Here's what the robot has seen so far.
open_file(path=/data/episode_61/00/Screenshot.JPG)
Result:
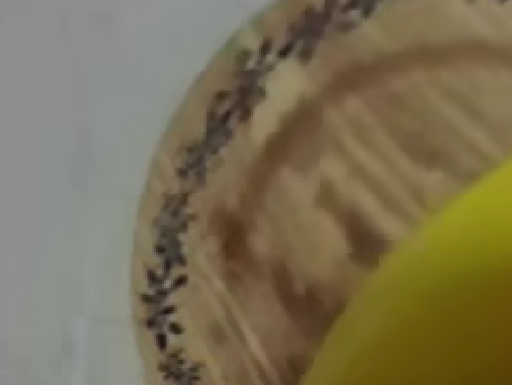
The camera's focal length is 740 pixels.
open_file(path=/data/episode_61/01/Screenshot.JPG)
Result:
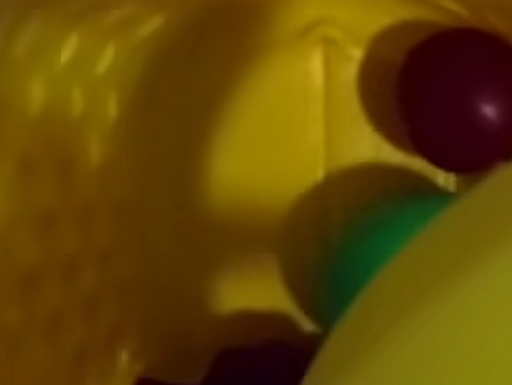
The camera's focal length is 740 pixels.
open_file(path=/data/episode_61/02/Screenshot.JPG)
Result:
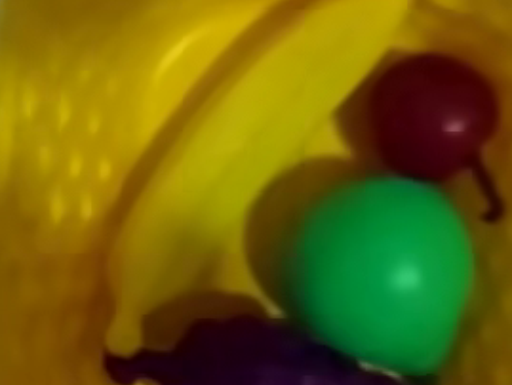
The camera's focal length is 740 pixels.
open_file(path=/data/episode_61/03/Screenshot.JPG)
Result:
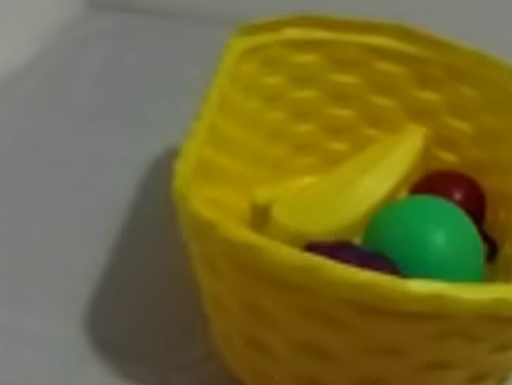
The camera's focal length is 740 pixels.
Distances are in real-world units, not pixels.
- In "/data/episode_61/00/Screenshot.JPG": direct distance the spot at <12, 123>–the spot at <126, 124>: 3.4 inches
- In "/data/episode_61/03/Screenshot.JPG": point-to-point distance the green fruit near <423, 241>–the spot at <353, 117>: 4.9 inches
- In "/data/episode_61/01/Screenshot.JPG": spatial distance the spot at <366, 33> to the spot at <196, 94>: 2.5 inches
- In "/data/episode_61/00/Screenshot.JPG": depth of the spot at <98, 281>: 15.9 inches
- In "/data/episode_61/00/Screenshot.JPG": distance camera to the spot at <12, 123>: 17.0 inches
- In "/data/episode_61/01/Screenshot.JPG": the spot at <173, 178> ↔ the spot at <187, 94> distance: 1.2 inches
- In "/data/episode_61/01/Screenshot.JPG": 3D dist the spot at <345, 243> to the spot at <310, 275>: 1.4 inches
